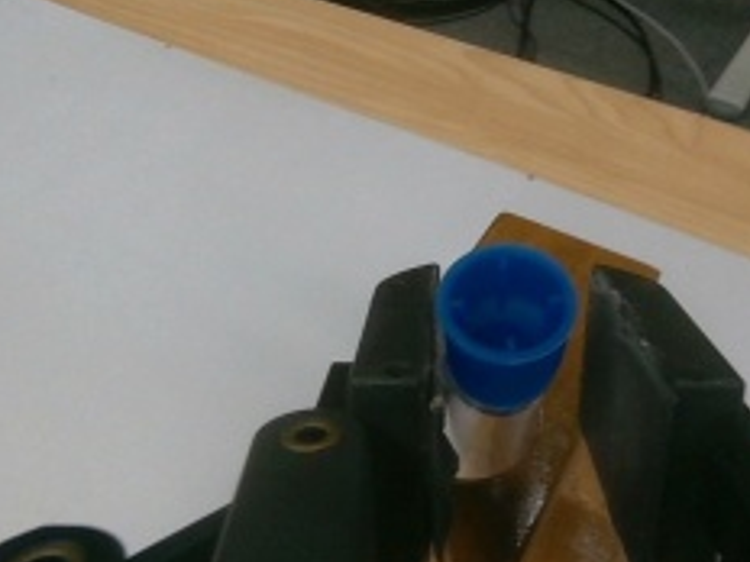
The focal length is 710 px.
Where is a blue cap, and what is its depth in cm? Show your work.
Pixel: (505, 295)
Edges: (507, 247), (507, 411)
Apparent span = 411 - 247 = 164 px
Physical span ≈ 1.9 cm
Distance = focal length · physical span / apparent span = 710 · 1.9 / 164 = 8.2 cm
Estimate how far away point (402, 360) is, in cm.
7.5
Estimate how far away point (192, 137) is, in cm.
30.1
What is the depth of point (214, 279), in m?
0.25
